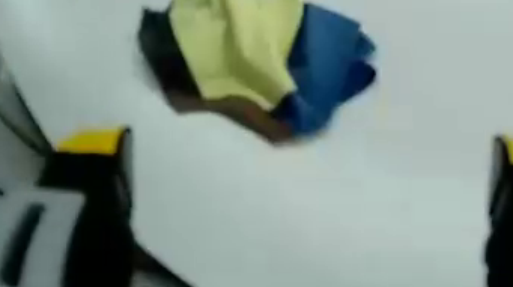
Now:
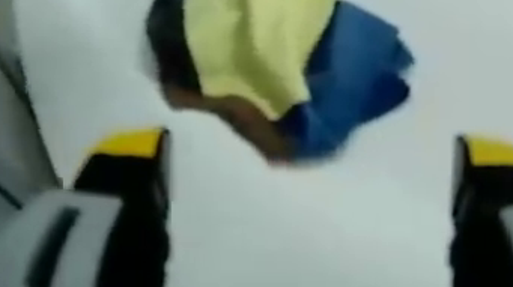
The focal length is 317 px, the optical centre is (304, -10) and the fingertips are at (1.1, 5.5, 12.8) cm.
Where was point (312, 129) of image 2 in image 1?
[304, 113]
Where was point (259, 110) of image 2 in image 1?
[256, 104]
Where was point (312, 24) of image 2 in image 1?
[287, 28]
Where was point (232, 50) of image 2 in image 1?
[224, 57]
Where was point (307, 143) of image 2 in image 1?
[301, 125]
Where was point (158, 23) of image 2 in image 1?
[150, 39]
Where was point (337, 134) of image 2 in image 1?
[323, 114]
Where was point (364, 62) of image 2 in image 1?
[335, 55]
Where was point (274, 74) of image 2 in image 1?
[263, 72]
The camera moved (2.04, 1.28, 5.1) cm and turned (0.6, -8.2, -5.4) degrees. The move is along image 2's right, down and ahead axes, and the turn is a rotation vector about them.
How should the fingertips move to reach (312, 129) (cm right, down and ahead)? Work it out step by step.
Same point in image 1: (304, 113)
Lens distortion: too large to triangulate
Estimated depth ≈ 21.0 cm
Right of the camera ≈ 0.6 cm
Down from the camera ≈ 9.9 cm
From the fingertips = (right, down, depth) - fingertips = (0.6, 9.9, 21.0) - (1.1, 5.5, 12.8) = (-0.5, 4.4, 8.2) cm
Between the fingers? no
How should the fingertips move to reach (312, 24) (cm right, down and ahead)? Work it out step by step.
Same point in image 1: (287, 28)
Lens distortion: small
Without the rotation = (287, 28) rotated by (-0.6, 8.2, 5.4) degrees = (329, 32)
Shift in x = 329 - 312 = 17 px
Pixels from centre = 329 - 304 = 25 px
Depth = (focal length · move right - pixels from centre · move ahead) / shift = (317 · 2.04 - 25 · 5.1) / 17 = (646.68 - 127.5) / 17 = 519.18 / 17 = 30.5 cm
Right of the camera = (x - centre x) · depth / focal length = (312 - 304) · 30.5 / 317 = 0.8 cm
Down from the camera = (y - centre y) · depth / focal length = (24 - (-10)) · 30.5 / 317 = 3.3 cm
From the fingertips = (right, down, depth) - fingertips = (0.8, 3.3, 30.5) - (1.1, 5.5, 12.8) = (-0.3, -2.2, 17.7) cm
Between the fingers? no
